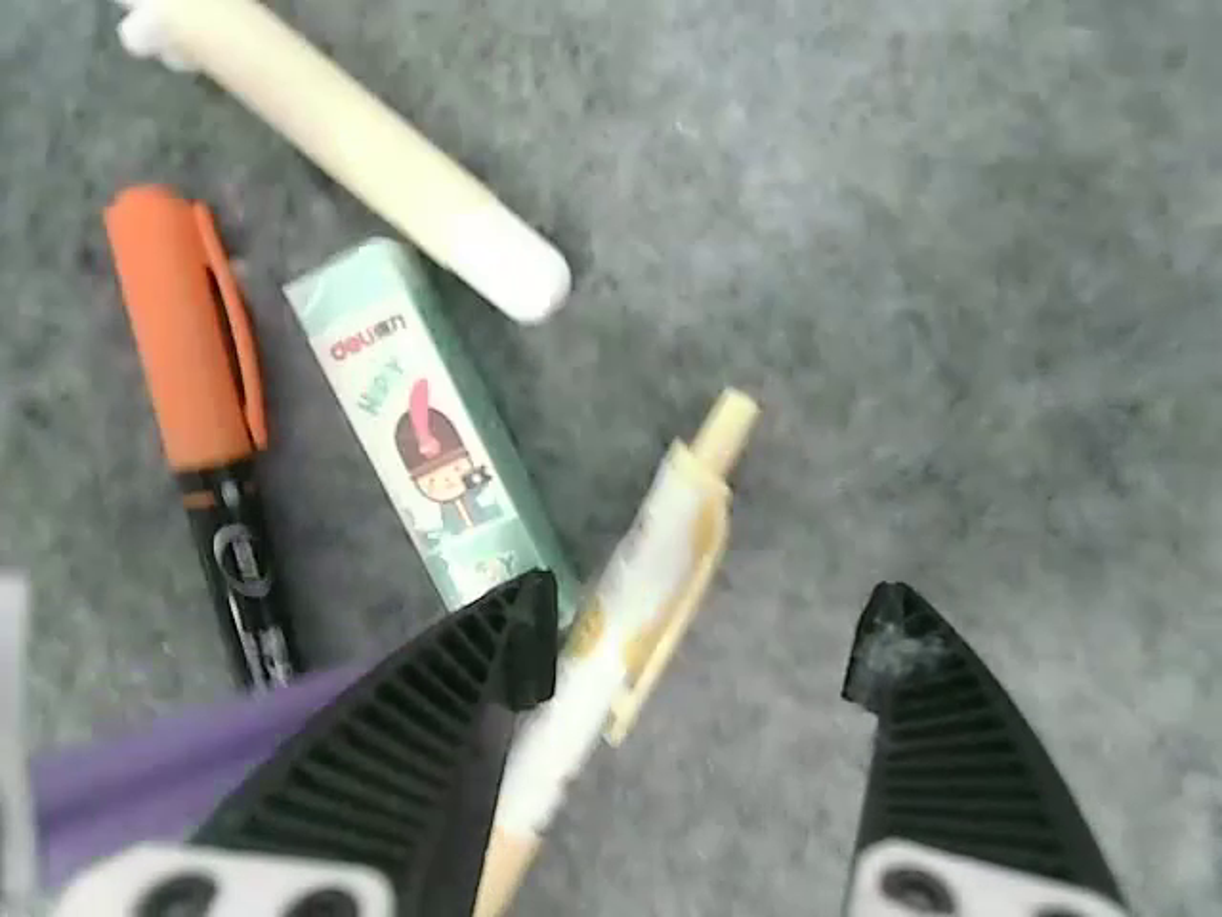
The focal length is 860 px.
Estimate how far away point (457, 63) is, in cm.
12.8
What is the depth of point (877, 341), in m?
0.124
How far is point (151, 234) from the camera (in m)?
0.129
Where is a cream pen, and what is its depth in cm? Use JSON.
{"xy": [638, 612], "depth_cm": 12.9}
